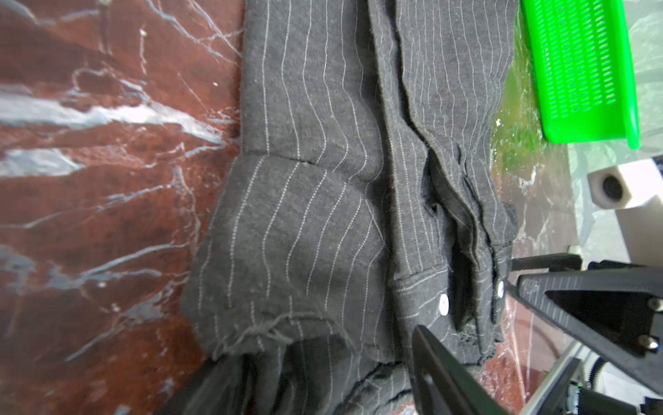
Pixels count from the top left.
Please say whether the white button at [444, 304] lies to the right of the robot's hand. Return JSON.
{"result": true}
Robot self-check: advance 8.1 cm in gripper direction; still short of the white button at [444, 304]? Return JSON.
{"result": false}
